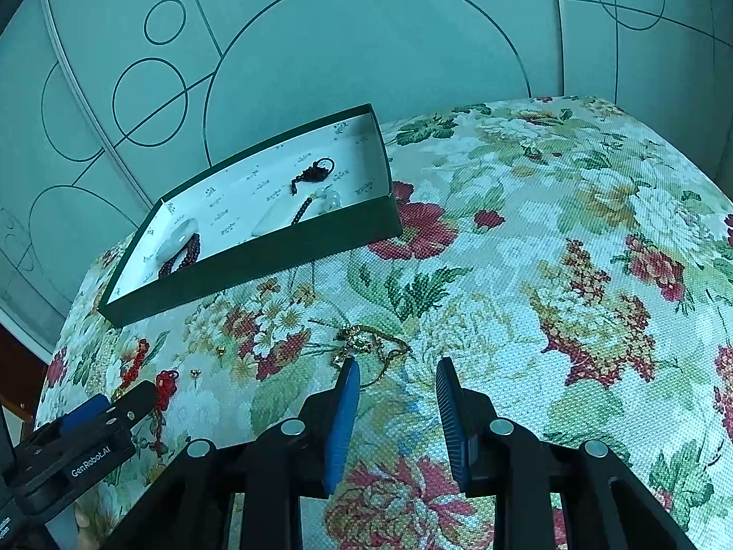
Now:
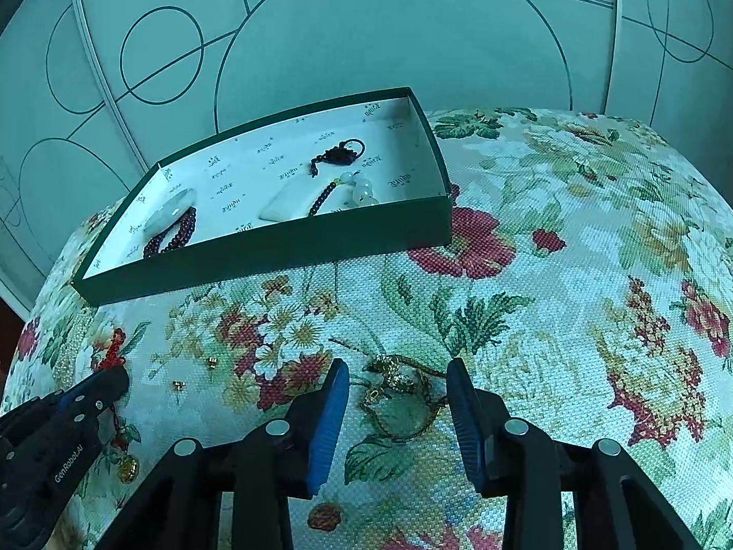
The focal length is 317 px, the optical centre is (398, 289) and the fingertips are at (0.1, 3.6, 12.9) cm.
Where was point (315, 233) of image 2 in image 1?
[292, 240]
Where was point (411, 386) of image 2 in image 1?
[368, 346]
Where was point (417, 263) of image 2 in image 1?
[376, 253]
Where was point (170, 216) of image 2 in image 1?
[177, 244]
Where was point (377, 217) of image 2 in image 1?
[339, 220]
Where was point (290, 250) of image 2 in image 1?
[276, 257]
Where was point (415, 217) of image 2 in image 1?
[368, 216]
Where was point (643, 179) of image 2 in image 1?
[591, 150]
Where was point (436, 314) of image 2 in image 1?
[390, 291]
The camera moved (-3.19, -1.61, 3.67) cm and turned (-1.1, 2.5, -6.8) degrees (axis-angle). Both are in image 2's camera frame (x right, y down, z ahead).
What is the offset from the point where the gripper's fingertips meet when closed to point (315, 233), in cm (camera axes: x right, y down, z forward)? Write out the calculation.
In image 1: (292, 240)
Lens distortion: too large to triangulate
Estimated depth ≈ 16.3 cm
Right of the camera ≈ -4.4 cm
Down from the camera ≈ -3.0 cm
Offset = (right, down, depth) - fingertips = (-4.4, -3.0, 16.3) - (0.1, 3.6, 12.9) = (-4.5, -6.6, 3.4) cm
Between the fingers? no
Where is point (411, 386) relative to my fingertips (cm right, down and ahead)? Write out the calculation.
In image 1: (368, 346)
Lens distortion: small
Corrected for the turn = (368, 346) rotated by (1.1, -2.5, 6.8) degrees = (348, 335)
Shift in x = 348 - 411 = -63 px
Pixels from centre = 348 - 398 = -50 px
Depth = (focal length × move right - pixels from centre × move ahead) / shift = (317 × (-3.19) - (-50) × 3.67) / (-63) = (-1011.23 - (-183.5)) / (-63) = -827.73 / (-63) = 13.1 cm
Right of the camera = (x - centre x) × depth / focal length = (411 - 398) × 13.1 / 317 = 0.5 cm
Down from the camera = (y - centre y) × depth / focal length = (386 - 289) × 13.1 / 317 = 4.0 cm
Offset = (right, down, depth) - fingertips = (0.5, 4.0, 13.1) - (0.1, 3.6, 12.9) = (0.4, 0.4, 0.2) cm
Between the fingers? yes
